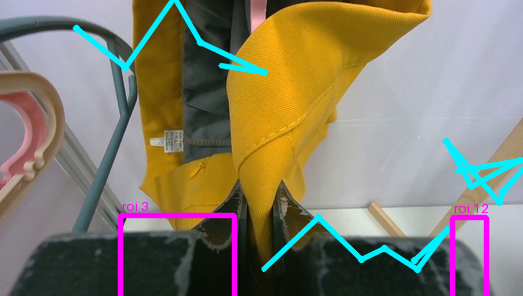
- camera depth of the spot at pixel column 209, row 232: 8 cm.
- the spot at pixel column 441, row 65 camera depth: 37 cm.
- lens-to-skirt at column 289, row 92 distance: 11 cm.
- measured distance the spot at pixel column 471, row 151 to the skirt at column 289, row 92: 53 cm.
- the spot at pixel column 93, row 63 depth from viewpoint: 37 cm.
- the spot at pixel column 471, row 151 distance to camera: 48 cm.
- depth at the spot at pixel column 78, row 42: 35 cm.
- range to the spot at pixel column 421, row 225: 55 cm.
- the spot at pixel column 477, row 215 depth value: 57 cm.
